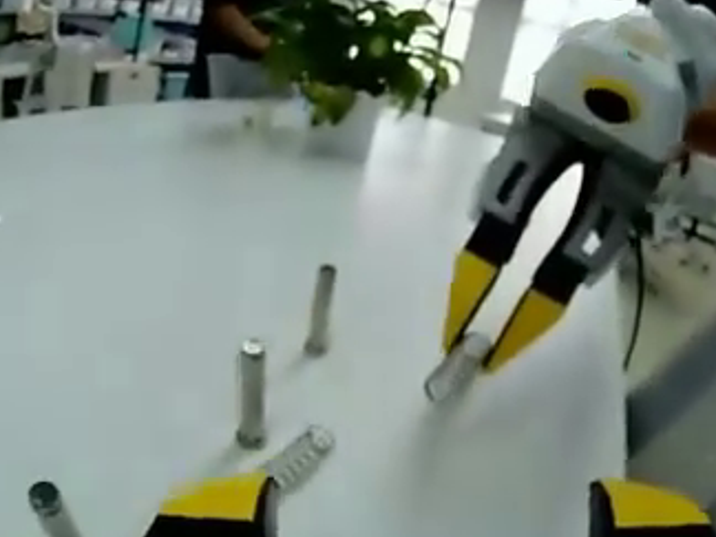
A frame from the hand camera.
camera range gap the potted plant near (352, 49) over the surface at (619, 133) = 0.57 m
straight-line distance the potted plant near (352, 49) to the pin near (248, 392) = 0.70 m
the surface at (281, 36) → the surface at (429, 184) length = 0.39 m
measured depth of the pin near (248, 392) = 0.20 m
